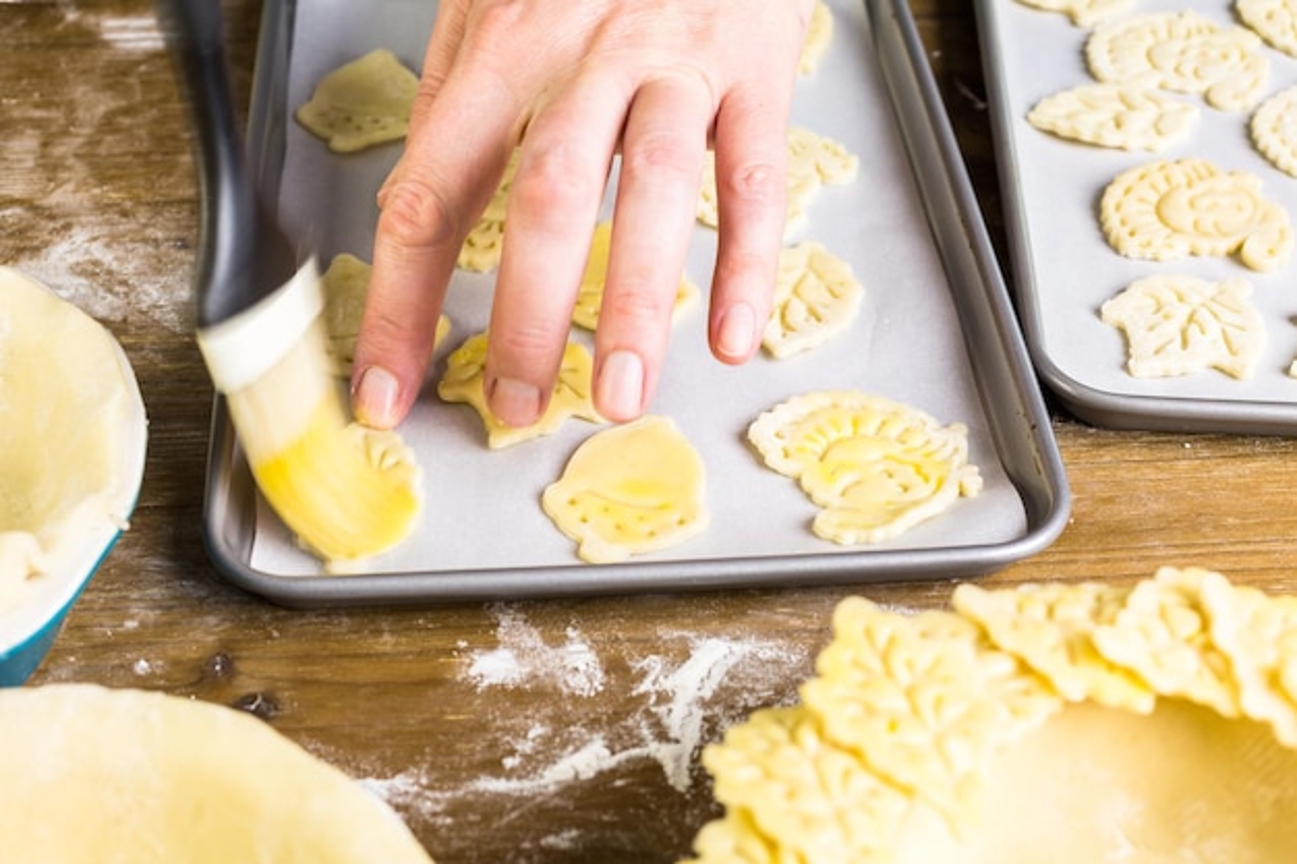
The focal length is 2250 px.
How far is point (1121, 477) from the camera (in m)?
0.60
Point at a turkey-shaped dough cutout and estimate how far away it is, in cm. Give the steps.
Position in the image: (867, 463)
Edge pixels: (748, 432), (978, 490)
Size in the image = √((978 − 748)² + (490 − 432)²) = 237 px
Actual size ≈ 6.3 cm
Depth = focal length × actual size / size in the image = 2250 × 6.3 / 237 = 59.8 cm
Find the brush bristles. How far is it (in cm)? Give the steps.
Position in the image: (324, 461)
Edge pixels: (268, 371), (386, 550)
Size in the image = √((386 − 268)² + (550 − 371)²) = 214 px
Actual size ≈ 5.3 cm
Depth = focal length × actual size / size in the image = 2250 × 5.3 / 214 = 55.7 cm
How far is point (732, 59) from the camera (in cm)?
61.0
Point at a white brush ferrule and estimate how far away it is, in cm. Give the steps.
Position in the image: (262, 332)
Edge pixels: (212, 378), (318, 282)
Size in the image = √((318 − 212)² + (378 − 282)²) = 143 px
Actual size ≈ 3.3 cm
Depth = focal length × actual size / size in the image = 2250 × 3.3 / 143 = 51.9 cm
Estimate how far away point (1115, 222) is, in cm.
66.6
